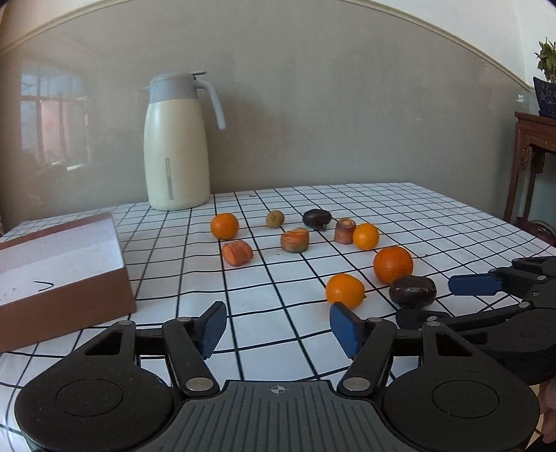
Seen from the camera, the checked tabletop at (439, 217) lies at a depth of 46.3cm.
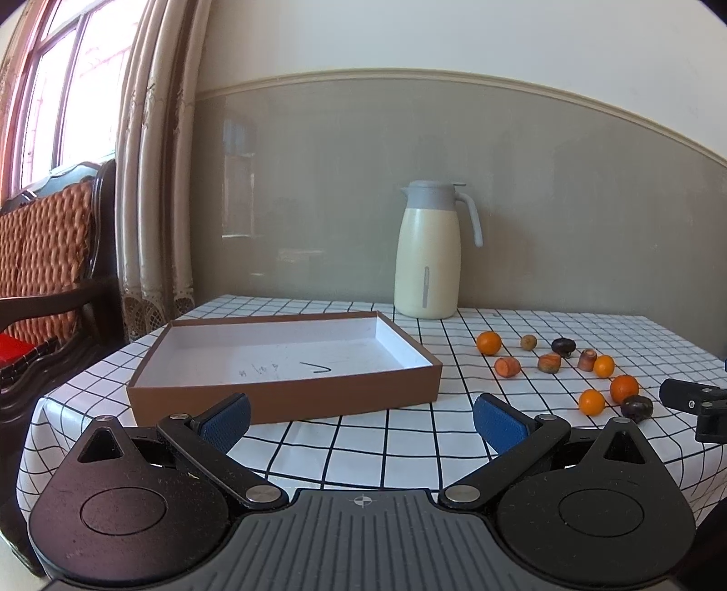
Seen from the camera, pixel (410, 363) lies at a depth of 43.7cm.
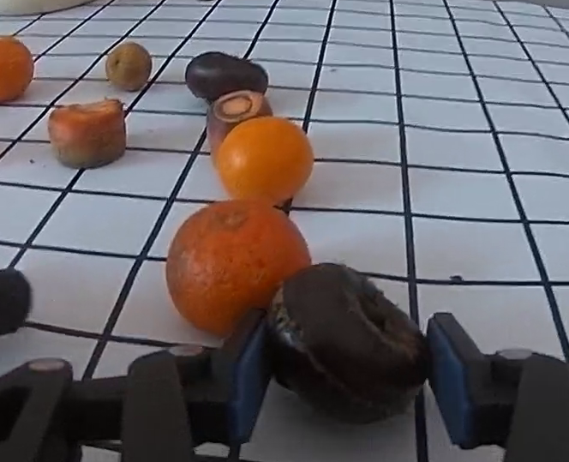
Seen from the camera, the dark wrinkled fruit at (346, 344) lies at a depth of 12.8cm.
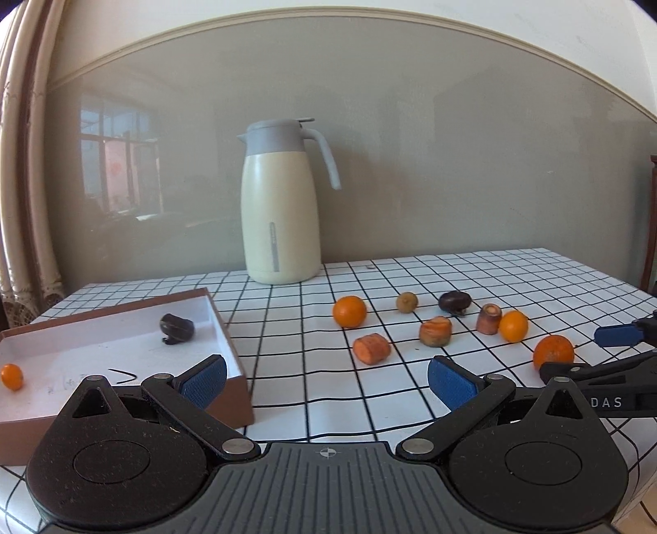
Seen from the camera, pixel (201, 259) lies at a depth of 61.9cm.
